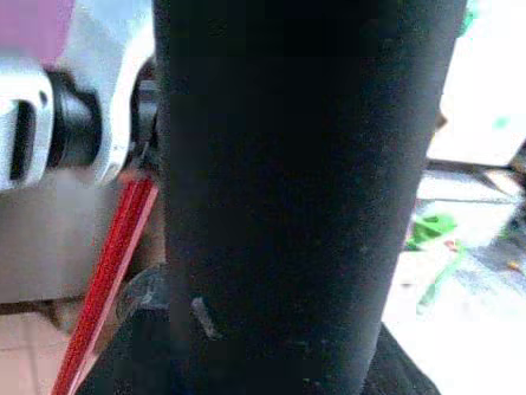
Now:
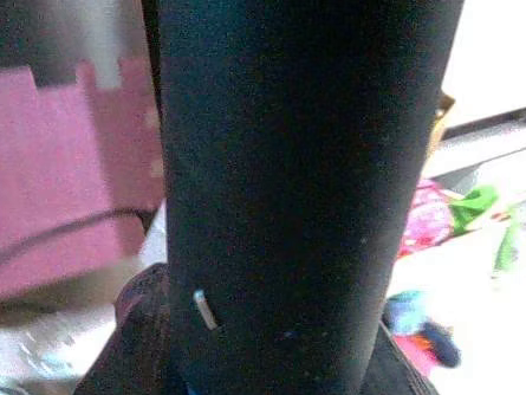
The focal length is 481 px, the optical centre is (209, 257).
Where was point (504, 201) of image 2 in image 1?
[456, 234]
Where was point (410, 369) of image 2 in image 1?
on the gripper
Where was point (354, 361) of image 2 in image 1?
on the gripper
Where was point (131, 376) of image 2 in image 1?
on the gripper
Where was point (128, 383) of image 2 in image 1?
on the gripper
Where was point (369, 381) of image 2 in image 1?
on the gripper
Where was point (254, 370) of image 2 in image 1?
on the gripper
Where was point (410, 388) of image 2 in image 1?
on the gripper
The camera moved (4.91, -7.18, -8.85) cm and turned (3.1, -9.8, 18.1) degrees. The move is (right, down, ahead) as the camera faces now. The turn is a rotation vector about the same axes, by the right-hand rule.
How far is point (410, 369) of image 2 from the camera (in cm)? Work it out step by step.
Match in image 1: it moves with the camera, so can't triangulate
Depth: about 6.7 cm
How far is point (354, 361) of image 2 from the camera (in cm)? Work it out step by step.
Match in image 1: it moves with the camera, so can't triangulate
Depth: about 5.8 cm
